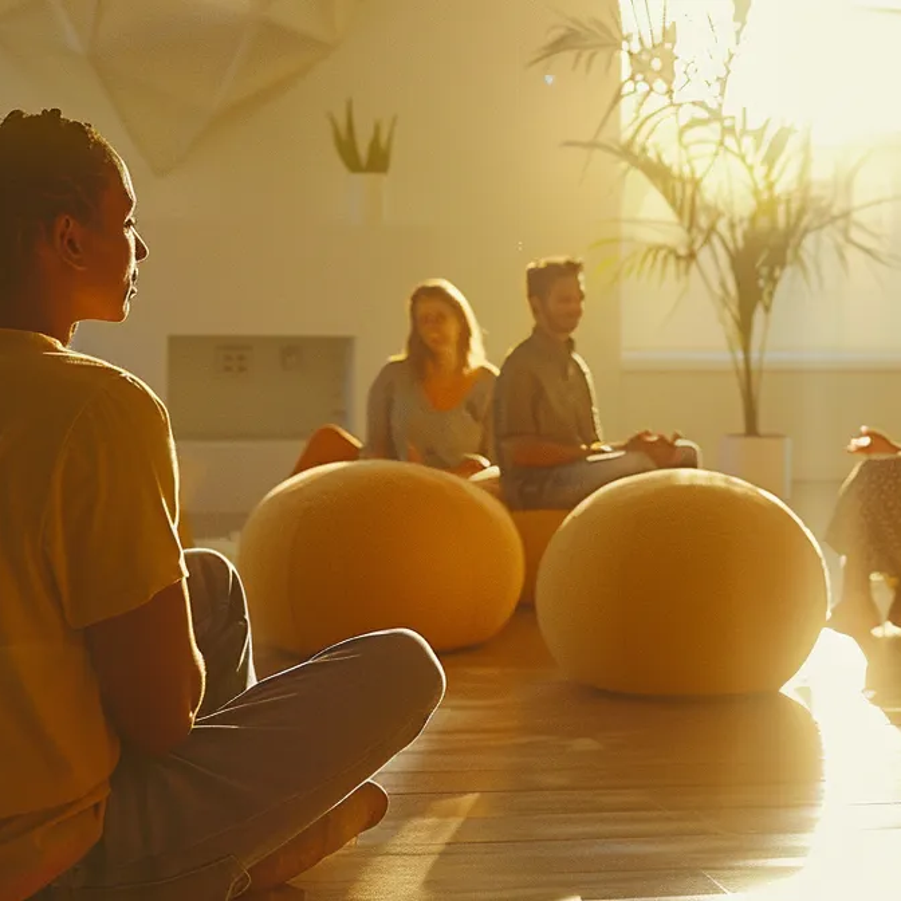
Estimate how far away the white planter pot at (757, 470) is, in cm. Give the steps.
Endpoints: (715, 466), (791, 466)
Actual size ≈ 32.2 cm
Size in pixels = 791 - 715 = 76 px
Focal length ≈ 1820 px
Distance from the camera = focal length · actual size / size in pixels = 1820 · 32.2 / 76 = 771.1 cm
